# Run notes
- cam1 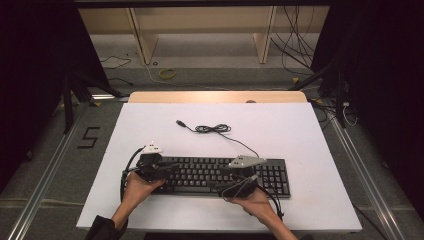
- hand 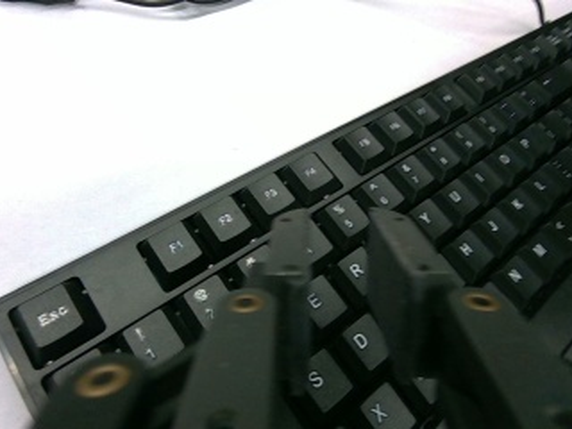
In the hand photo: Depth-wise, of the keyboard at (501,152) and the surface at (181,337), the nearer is the surface at (181,337).
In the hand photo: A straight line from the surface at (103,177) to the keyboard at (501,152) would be 17.3 centimetres long.
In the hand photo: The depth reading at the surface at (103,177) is 15.9 centimetres.
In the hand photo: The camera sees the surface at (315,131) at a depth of 19.0 centimetres.
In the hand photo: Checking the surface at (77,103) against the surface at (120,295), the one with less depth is the surface at (120,295).
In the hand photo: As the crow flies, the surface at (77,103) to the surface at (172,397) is 15.6 centimetres.
